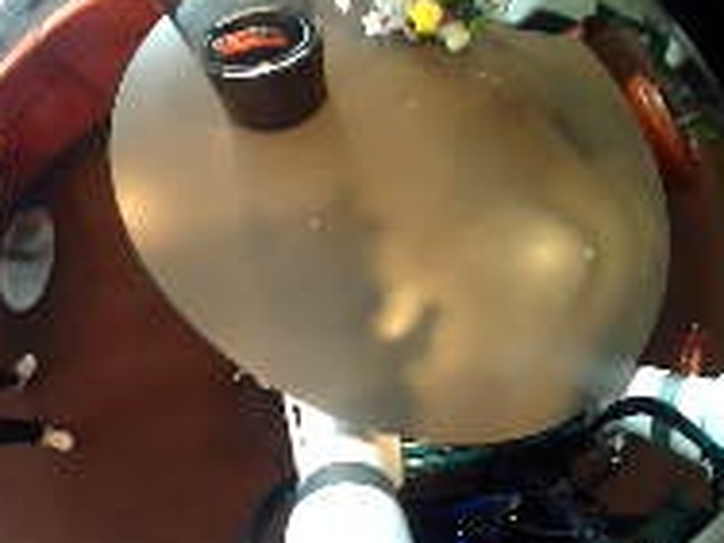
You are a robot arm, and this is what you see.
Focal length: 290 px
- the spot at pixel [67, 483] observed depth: 75.7 cm
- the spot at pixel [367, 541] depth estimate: 12.3 cm
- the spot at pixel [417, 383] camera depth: 28.2 cm
